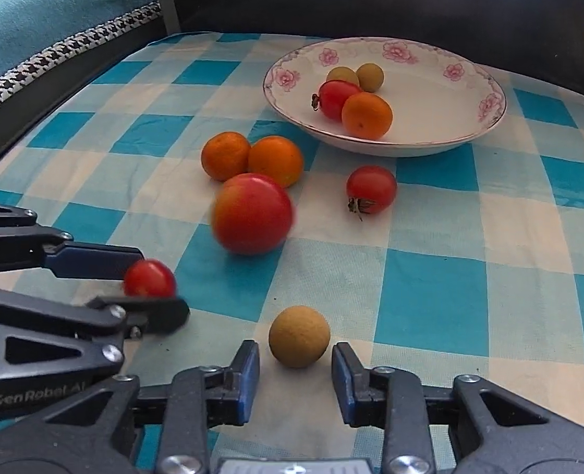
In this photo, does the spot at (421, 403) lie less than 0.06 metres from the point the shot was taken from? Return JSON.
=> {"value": false}
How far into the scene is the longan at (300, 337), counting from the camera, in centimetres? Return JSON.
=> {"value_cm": 14.0}
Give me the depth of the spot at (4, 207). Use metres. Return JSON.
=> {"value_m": 0.161}
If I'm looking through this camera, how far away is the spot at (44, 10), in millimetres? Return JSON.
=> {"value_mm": 311}
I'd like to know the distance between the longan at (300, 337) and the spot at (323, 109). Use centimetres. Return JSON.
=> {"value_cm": 18.4}
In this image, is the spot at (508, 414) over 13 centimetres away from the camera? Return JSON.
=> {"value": false}
